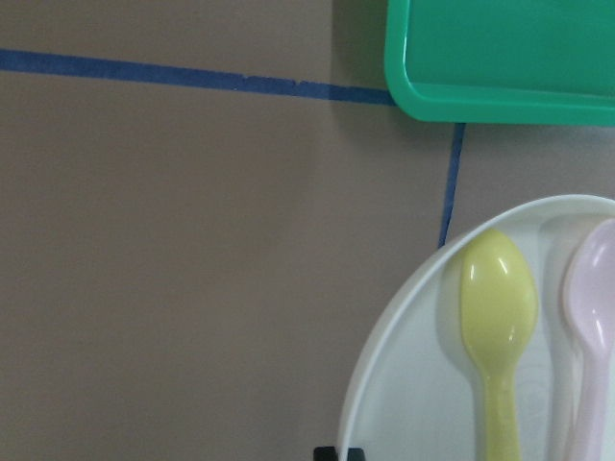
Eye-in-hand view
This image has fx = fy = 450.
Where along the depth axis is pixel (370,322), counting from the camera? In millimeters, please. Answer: Approximately 349 millimeters
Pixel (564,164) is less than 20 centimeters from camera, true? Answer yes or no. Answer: No
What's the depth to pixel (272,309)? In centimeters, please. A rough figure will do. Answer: Approximately 31 centimeters
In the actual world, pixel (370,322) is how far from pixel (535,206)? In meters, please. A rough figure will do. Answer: Approximately 0.19 meters
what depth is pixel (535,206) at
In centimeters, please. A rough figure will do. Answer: Approximately 18 centimeters
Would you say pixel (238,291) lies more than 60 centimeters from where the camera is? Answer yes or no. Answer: No
